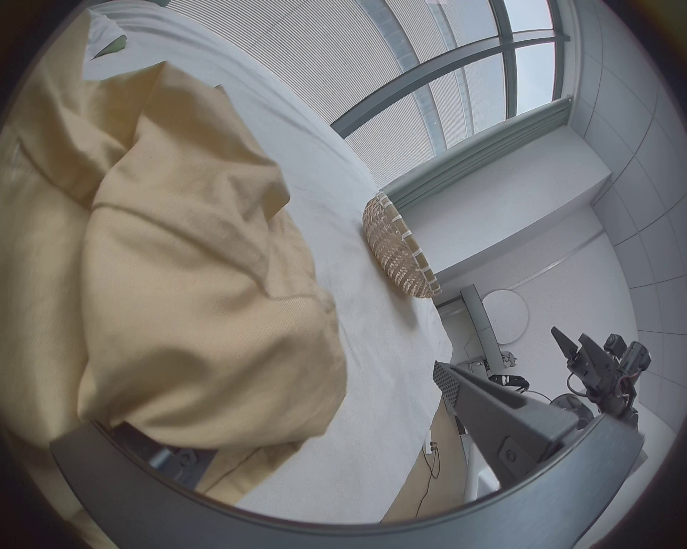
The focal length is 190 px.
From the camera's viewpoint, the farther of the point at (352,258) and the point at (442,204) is the point at (442,204).
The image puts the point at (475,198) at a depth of 150 centimeters.
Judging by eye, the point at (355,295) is 26 centimeters from the camera.
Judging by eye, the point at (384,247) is 34 centimeters from the camera.
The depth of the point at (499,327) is 173 centimeters.
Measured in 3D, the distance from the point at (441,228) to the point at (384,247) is 166 centimeters.
